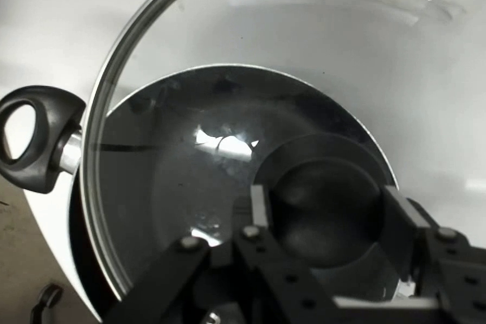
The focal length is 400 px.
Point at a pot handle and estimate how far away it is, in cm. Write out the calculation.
Pixel: (42, 146)
Opposite edges: (28, 190), (38, 85)
Size in pixels = √((38 − 28)² + (190 − 85)²) = 105 px
Real size ≈ 8.0 cm
Distance = focal length × real size / size in pixels = 400 × 8.0 / 105 = 30.5 cm
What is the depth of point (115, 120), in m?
0.235
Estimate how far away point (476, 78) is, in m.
0.344
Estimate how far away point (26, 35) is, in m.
0.387
